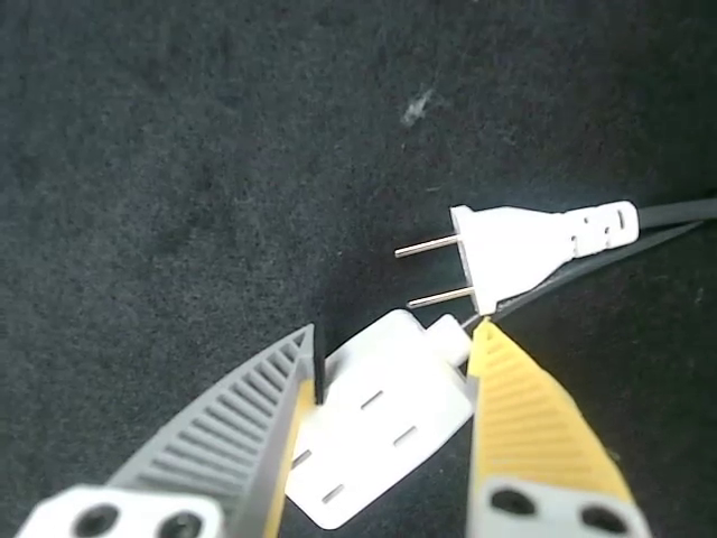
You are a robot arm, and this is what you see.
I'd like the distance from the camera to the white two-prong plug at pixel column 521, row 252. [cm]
Along the camera's viewing axis, the white two-prong plug at pixel column 521, row 252 is 11.1 centimetres out.
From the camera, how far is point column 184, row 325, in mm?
From the lens, point column 184, row 325 is about 133 millimetres away.
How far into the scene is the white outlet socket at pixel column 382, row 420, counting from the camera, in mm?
In camera coordinates, the white outlet socket at pixel column 382, row 420 has a depth of 116 millimetres.
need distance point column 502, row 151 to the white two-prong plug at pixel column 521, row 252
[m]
The 3D distance between point column 502, row 151 and the white two-prong plug at pixel column 521, row 252 comes to 0.024 metres.
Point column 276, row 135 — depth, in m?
Measured from the camera, point column 276, row 135 is 0.119 metres away.
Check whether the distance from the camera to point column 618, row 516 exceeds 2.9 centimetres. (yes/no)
yes
